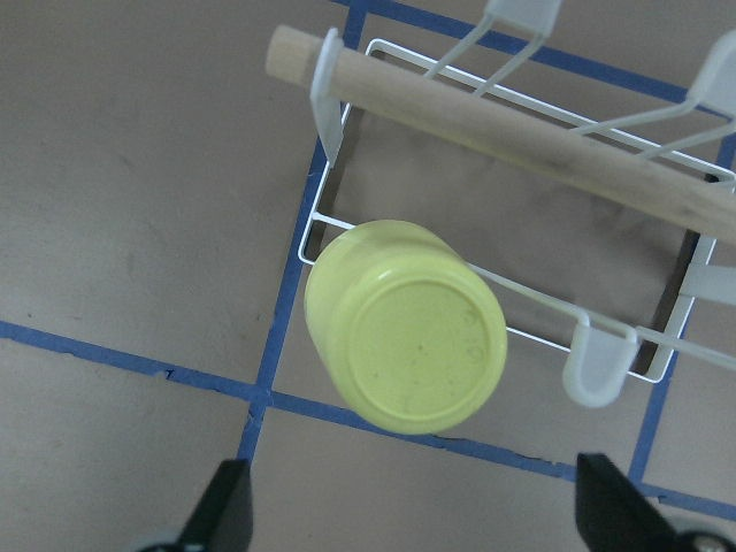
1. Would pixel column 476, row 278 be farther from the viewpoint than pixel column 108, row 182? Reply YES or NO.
NO.
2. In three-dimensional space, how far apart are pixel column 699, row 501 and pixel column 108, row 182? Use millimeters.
approx 411 millimetres
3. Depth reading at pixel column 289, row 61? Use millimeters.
140 millimetres, roughly.
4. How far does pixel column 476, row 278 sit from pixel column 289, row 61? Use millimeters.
Around 82 millimetres.
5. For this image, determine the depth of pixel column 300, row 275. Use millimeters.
Roughly 317 millimetres from the viewpoint.
